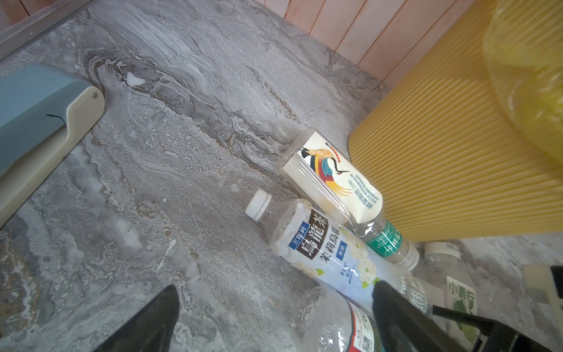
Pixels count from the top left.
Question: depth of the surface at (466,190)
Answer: 194 millimetres

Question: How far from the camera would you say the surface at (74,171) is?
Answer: 193 millimetres

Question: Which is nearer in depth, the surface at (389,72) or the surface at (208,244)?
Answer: the surface at (208,244)

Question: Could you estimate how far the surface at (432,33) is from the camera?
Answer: 404 millimetres

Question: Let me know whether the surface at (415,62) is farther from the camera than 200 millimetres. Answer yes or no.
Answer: yes

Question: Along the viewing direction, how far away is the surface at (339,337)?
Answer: 157 millimetres

